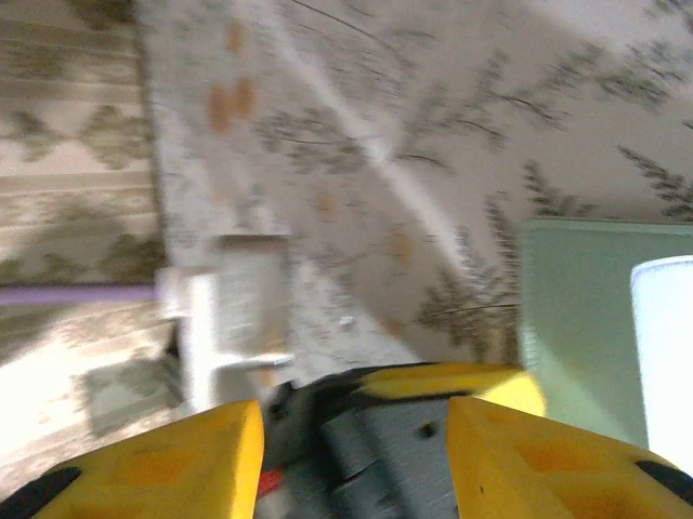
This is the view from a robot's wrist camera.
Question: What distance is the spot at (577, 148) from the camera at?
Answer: 5.3 inches

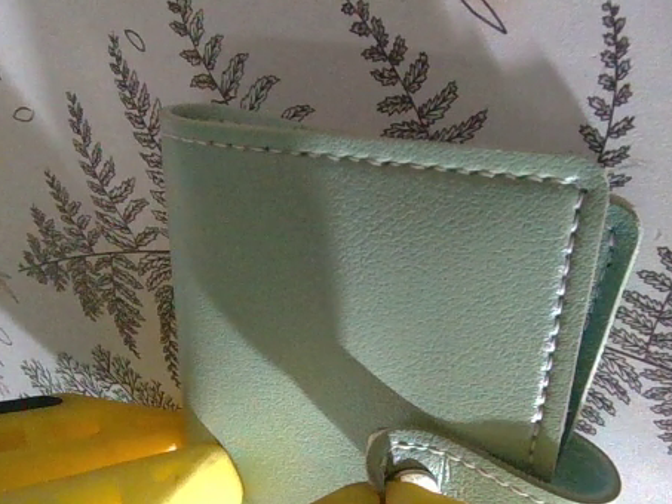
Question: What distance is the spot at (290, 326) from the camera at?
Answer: 3.8 inches

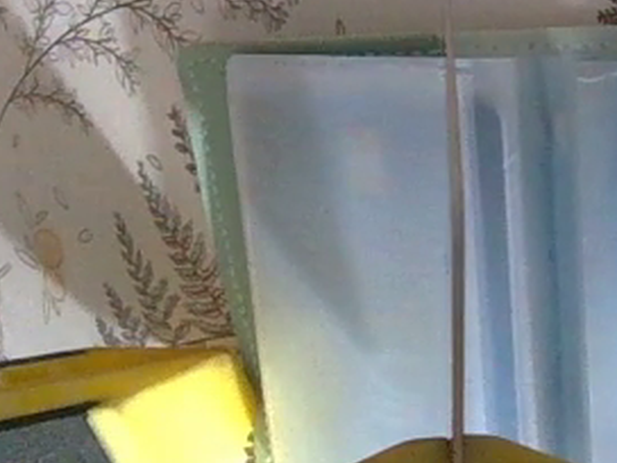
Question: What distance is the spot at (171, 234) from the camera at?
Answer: 8.2 inches

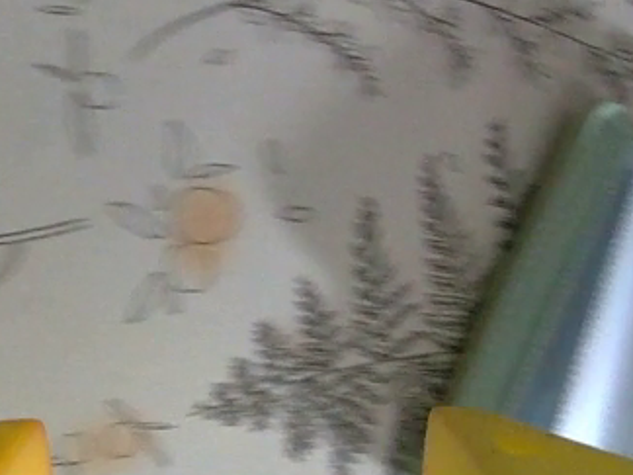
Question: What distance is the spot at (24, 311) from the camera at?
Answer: 5.0 inches

